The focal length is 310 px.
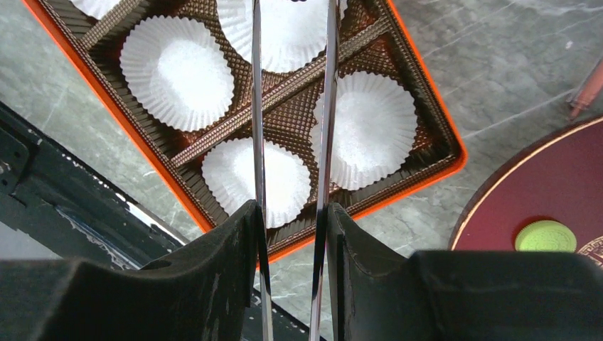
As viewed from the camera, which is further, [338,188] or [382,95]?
[338,188]

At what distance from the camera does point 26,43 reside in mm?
272

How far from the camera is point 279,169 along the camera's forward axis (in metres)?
0.26

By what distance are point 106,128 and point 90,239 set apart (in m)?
0.13

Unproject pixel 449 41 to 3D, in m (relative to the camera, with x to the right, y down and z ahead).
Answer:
(0.107, -0.096, 0.232)

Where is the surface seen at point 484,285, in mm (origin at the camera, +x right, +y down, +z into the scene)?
(18, 12, 32)

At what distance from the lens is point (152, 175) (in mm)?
302

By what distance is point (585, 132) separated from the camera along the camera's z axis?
0.773 feet

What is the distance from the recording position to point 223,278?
81 millimetres

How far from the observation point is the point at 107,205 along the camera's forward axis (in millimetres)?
319

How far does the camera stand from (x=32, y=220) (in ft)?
1.09

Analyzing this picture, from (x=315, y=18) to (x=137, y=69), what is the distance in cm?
14.6

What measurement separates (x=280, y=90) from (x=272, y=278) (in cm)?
20.4

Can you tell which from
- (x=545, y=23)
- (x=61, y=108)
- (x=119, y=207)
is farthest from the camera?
(x=119, y=207)

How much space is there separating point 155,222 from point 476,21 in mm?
340

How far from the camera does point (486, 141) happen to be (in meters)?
0.25

